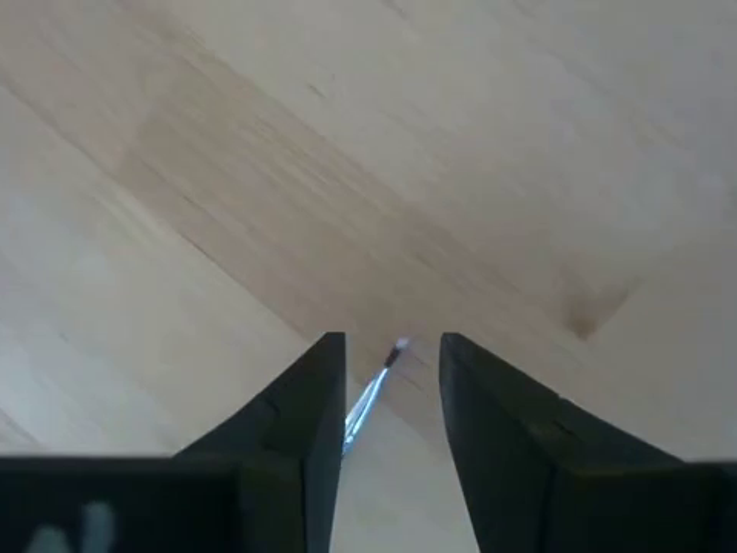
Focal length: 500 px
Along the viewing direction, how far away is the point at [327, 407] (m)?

0.072

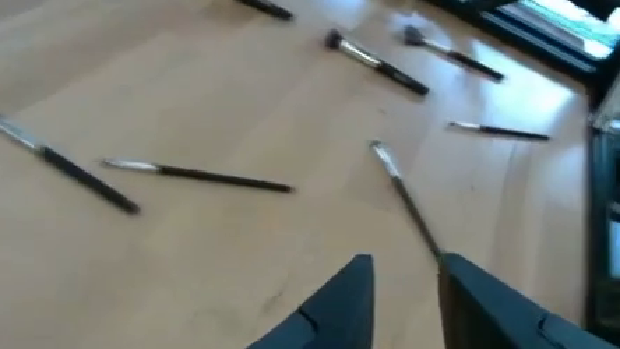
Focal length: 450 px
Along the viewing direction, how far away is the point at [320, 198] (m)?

0.366

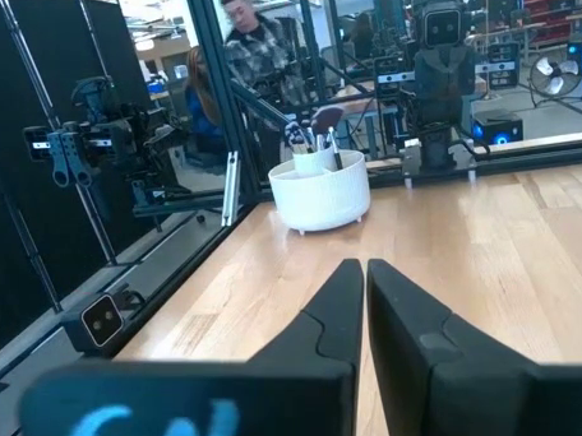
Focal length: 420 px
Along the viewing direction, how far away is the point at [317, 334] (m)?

0.068

